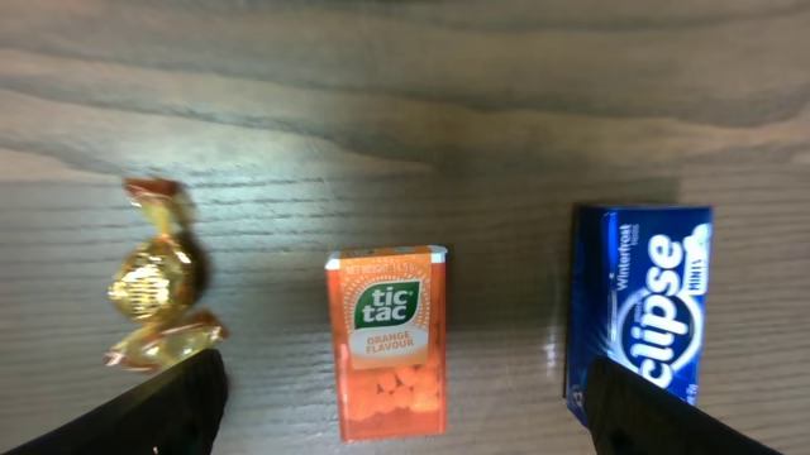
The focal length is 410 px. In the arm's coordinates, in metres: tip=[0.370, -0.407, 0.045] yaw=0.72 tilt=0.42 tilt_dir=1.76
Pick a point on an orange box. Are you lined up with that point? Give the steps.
Orange box: pixel (389, 340)
Going straight down, the gripper lands at: (380, 330)
Error right in the picture ≈ 0.003 m
Error up in the picture ≈ -0.003 m
Picture right, in the arm's axes = (cos(yaw), sin(yaw)) = (cos(0.72), sin(0.72)) = (0.752, 0.659)
Picture up, in the arm's axes = (-sin(yaw), cos(yaw)) = (-0.659, 0.752)
Move = error right × picture right + error up × picture up = 0.003 × (0.752, 0.659) + (-0.003) × (-0.659, 0.752) = (0.004, 0.000) m
New position = tip + move = (0.370, -0.407) + (0.004, 0.000) = (0.374, -0.407) m
Length of the move = √(0.004² + 0.000²) = 0.004 m
Lined up (within 0.02 m)? 0.004 < 0.02, so yes
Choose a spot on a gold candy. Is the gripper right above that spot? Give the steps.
Gold candy: pixel (160, 274)
Going straight down, the gripper lands at: (380, 330)
Error right in the picture ≈ -0.067 m
Error up in the picture ≈ 0.018 m
Picture right, in the arm's axes = (cos(yaw), sin(yaw)) = (cos(0.72), sin(0.72)) = (0.752, 0.659)
Picture up, in the arm's axes = (-sin(yaw), cos(yaw)) = (-0.659, 0.752)
Move = error right × picture right + error up × picture up = -0.067 × (0.752, 0.659) + 0.018 × (-0.659, 0.752) = (-0.062, -0.031) m
New position = tip + move = (0.370, -0.407) + (-0.062, -0.031) = (0.308, -0.438) m
Length of the move = √((-0.062)² + (-0.031)²) = 0.069 m
Lined up (within 0.02 m)? 0.069 ≥ 0.02, so no
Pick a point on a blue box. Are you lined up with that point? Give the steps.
Blue box: pixel (646, 315)
Going straight down, the gripper lands at: (380, 330)
Error right in the picture ≈ 0.083 m
Error up in the picture ≈ 0.005 m
Picture right, in the arm's axes = (cos(yaw), sin(yaw)) = (cos(0.72), sin(0.72)) = (0.752, 0.659)
Picture up, in the arm's axes = (-sin(yaw), cos(yaw)) = (-0.659, 0.752)
Move = error right × picture right + error up × picture up = 0.083 × (0.752, 0.659) + 0.005 × (-0.659, 0.752) = (0.059, 0.058) m
New position = tip + move = (0.370, -0.407) + (0.059, 0.058) = (0.429, -0.349) m
Length of the move = √(0.059² + 0.058²) = 0.083 m
Lined up (within 0.02 m)? 0.083 ≥ 0.02, so no
